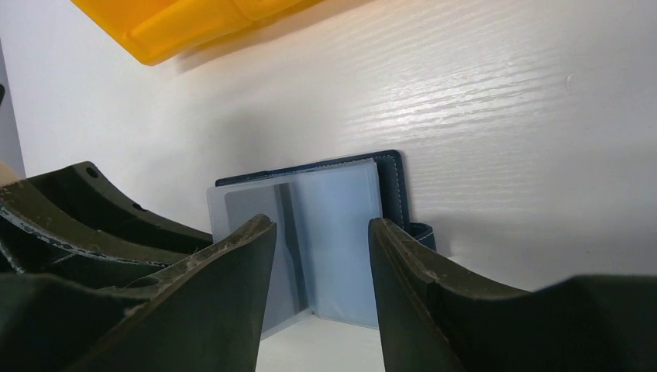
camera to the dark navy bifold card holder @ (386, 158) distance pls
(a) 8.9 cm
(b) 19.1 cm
b
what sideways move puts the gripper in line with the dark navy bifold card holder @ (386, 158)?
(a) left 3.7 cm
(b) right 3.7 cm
b
